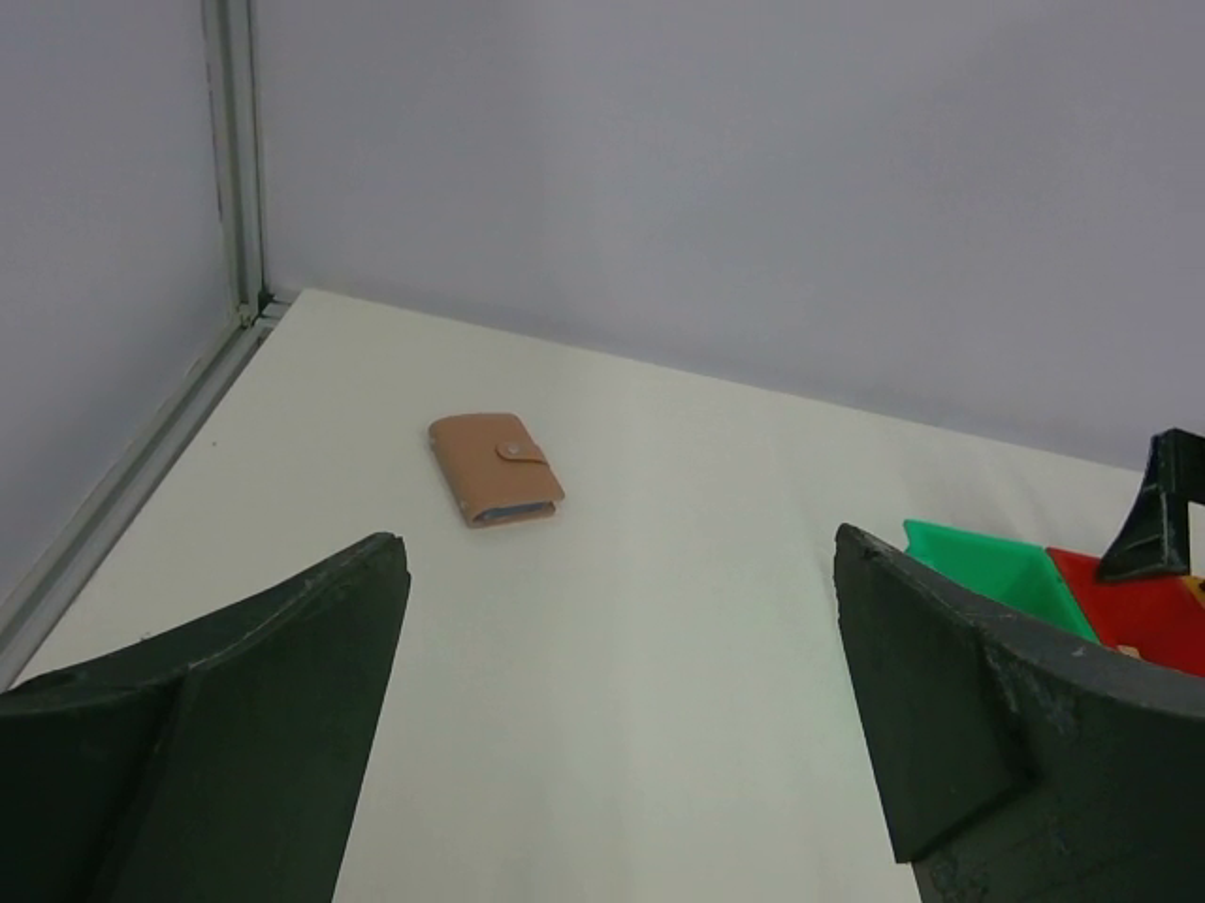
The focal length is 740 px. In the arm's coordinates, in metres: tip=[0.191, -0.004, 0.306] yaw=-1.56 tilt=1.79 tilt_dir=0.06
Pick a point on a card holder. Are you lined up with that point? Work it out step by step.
Card holder: pixel (496, 469)
Where the gripper would land if lowered vertically: below the picture
Gap right in the picture ~ -0.032 m
Gap up in the picture ~ 0.332 m
Picture right, in the arm's axes = (cos(yaw), sin(yaw)) = (cos(-1.56), sin(-1.56)) = (0.011, -1.000)
Picture up, in the arm's axes = (-sin(yaw), cos(yaw)) = (1.000, 0.011)
Move = gap right * picture right + gap up * picture up = -0.032 * (0.011, -1.000) + 0.332 * (1.000, 0.011) = (0.332, 0.036) m
New position = tip + move = (0.191, -0.004) + (0.332, 0.036) = (0.523, 0.032) m
Length of the move = sqrt(0.332**2 + 0.036**2) = 0.334 m
Lined up (within 0.02 m)? 0.334 >= 0.02, so no
